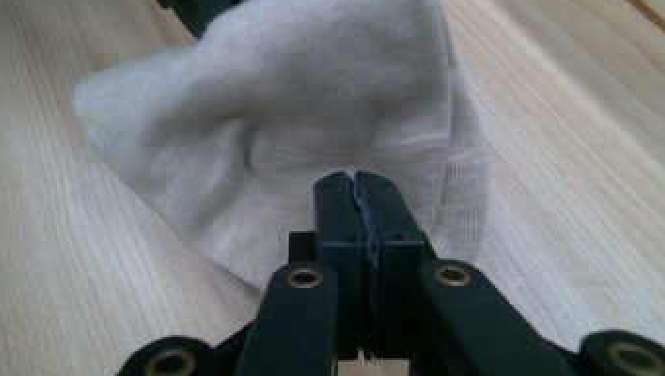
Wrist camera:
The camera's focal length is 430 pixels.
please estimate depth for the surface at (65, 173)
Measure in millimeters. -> 131 millimeters.
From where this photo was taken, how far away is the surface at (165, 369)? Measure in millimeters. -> 52 millimeters.
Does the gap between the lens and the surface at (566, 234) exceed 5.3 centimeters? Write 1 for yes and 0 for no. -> 1
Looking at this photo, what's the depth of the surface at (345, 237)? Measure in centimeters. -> 7.0 centimeters.
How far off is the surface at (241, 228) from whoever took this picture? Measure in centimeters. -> 9.5 centimeters.
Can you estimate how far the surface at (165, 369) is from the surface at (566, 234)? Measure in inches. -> 4.5 inches.
